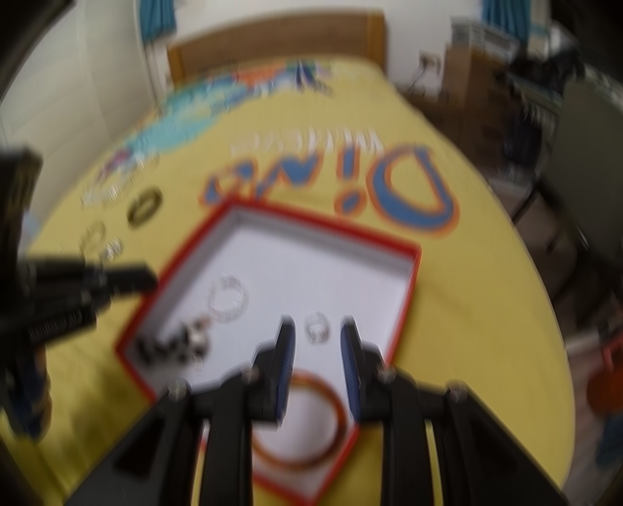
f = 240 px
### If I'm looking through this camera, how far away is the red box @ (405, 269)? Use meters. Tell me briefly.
Close to 0.203 meters.

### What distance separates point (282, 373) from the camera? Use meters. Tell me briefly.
Estimated at 0.075 meters.

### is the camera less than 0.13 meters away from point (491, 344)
No

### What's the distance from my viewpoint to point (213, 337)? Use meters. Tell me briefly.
Around 0.187 meters.

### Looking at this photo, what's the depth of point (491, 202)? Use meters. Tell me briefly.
Somewhere near 0.299 meters.

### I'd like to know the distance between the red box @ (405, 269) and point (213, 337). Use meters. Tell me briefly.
Approximately 0.178 meters.

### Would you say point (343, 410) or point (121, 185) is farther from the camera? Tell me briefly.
I think point (121, 185).

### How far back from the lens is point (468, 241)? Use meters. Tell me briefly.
Looks like 0.232 meters.

